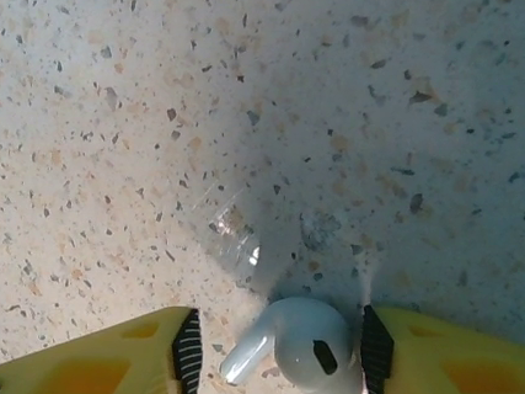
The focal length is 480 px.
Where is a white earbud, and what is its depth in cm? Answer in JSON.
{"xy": [311, 347], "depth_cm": 8.9}
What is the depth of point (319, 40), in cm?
8.7
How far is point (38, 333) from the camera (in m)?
0.140
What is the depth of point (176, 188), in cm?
10.8
